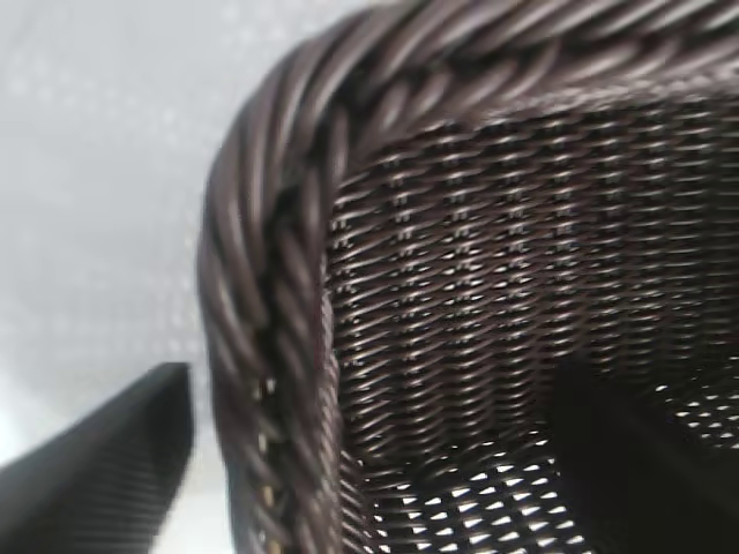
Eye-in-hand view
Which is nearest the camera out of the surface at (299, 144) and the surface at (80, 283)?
In the comparison between the surface at (299, 144) and the surface at (80, 283), the closer to the camera is the surface at (299, 144).
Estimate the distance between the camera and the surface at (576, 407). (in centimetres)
Seen from the camera, the surface at (576, 407) lies at a depth of 11.0 centimetres.
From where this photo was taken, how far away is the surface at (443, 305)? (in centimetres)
The camera is separated from the surface at (443, 305) by 22.5 centimetres.
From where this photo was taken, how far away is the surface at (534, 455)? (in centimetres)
The depth of the surface at (534, 455) is 23.5 centimetres.
